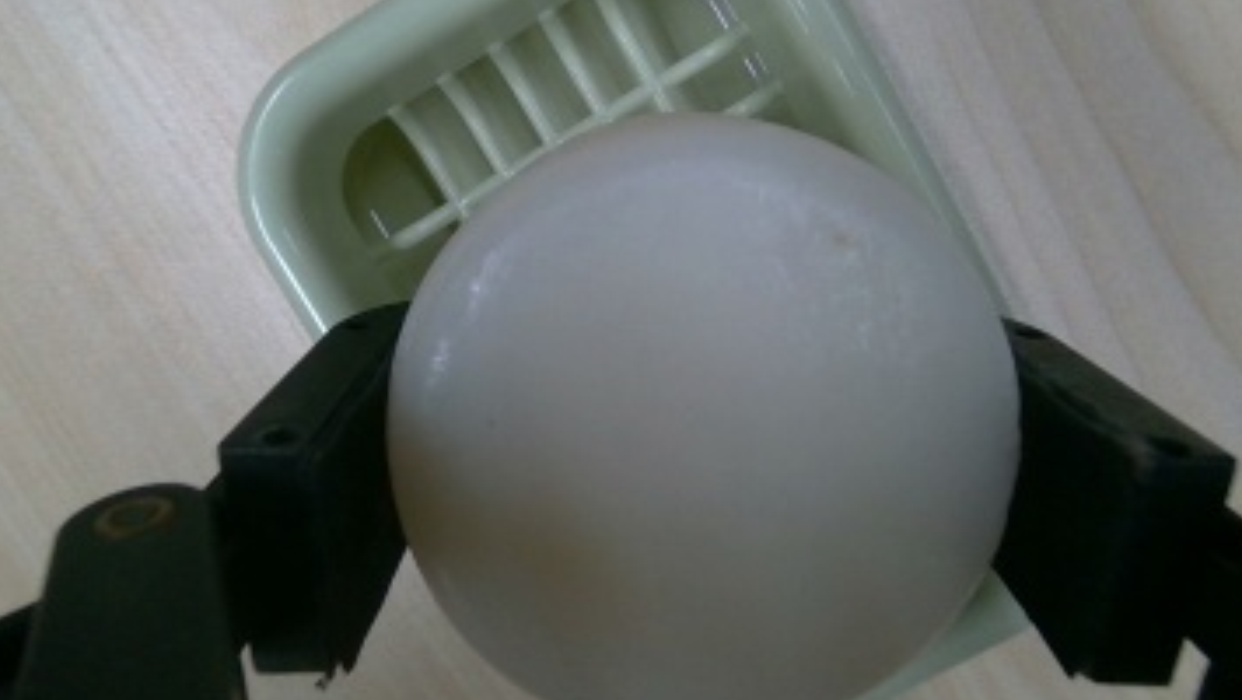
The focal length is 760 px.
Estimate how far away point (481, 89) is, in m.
0.12
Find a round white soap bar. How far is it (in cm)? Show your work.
Pixel: (704, 390)
Edges: (390, 414), (1016, 414)
Apparent span = 1016 - 390 = 626 px
Real span ~ 6.4 cm
Depth = focal length * real span / apparent span = 760 * 6.4 / 626 = 7.8 cm
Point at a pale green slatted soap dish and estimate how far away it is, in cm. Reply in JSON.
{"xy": [645, 1], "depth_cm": 11.6}
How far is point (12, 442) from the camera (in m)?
0.14
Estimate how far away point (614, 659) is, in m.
0.08
